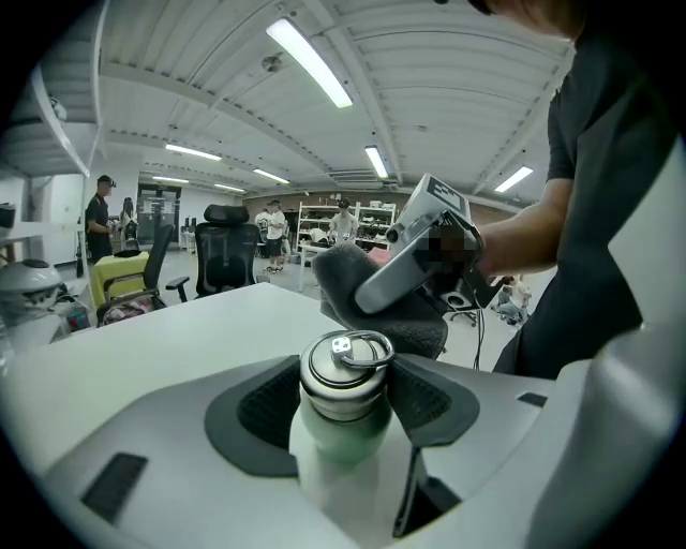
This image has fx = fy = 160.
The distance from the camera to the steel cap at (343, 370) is 7.6 cm.
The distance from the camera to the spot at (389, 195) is 424.5 cm.
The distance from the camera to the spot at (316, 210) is 462.1 cm.
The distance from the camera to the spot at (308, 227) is 471.3 cm.
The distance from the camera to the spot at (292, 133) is 244.6 cm.
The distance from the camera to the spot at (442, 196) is 14.6 cm.
